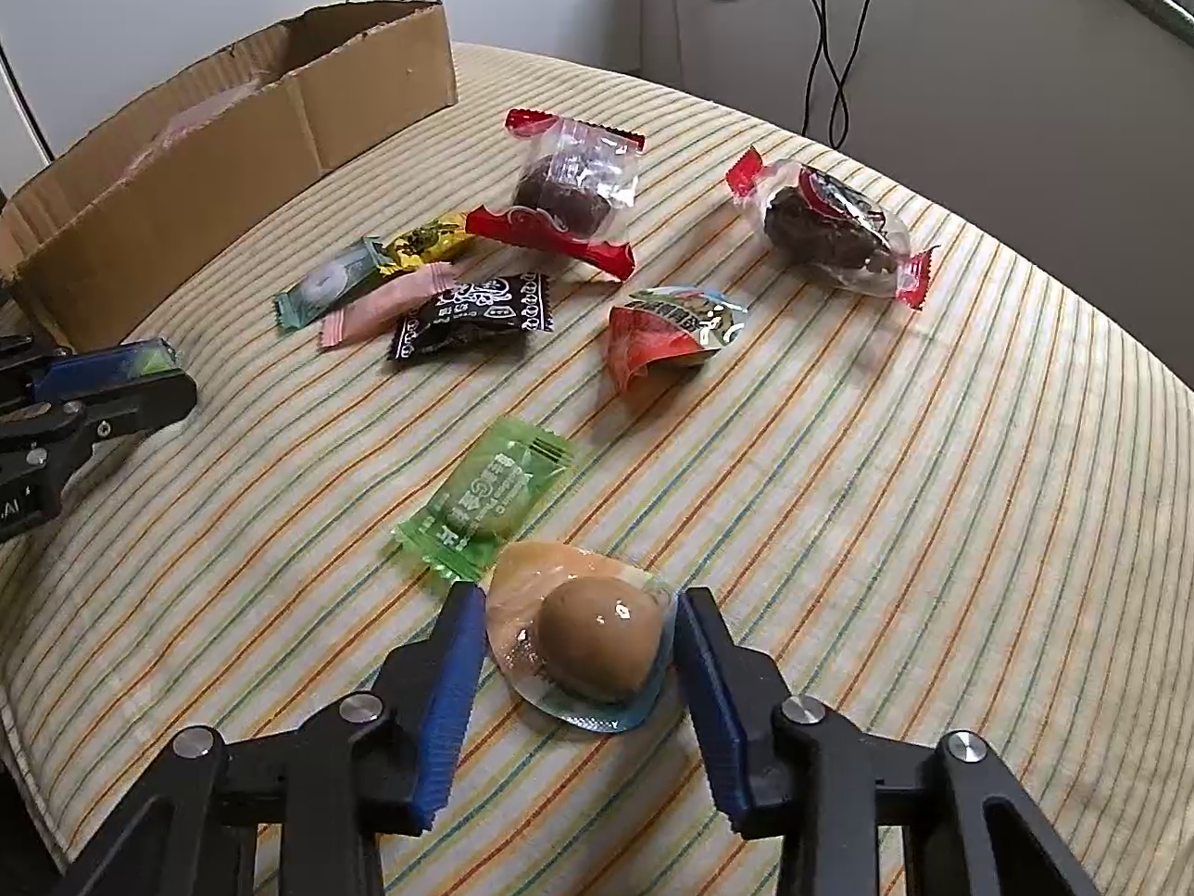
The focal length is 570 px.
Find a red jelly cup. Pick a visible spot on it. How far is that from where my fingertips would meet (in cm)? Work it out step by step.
Where the fingertips would meet: at (579, 614), depth ≈ 12.9 cm
Red jelly cup: at (664, 335), depth ≈ 14.5 cm
Forward = object depth − fingertip depth = 14.5 − 12.9 = 1.6 cm
Right of the fingertips ≈ 2.2 cm
Down from the fingertips ≈ -6.8 cm
Straight-line distance = √(forward² + right² + down²) = √(1.6² + 2.2² + (-6.8)²) = 7.3 cm
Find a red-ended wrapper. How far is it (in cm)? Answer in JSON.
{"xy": [571, 182], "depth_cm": 16.6}
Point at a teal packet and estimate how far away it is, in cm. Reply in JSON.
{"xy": [321, 284], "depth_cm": 18.5}
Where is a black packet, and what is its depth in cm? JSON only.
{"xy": [474, 317], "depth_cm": 16.2}
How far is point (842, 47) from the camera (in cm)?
40.5
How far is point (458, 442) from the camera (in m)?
0.15
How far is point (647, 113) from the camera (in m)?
0.25
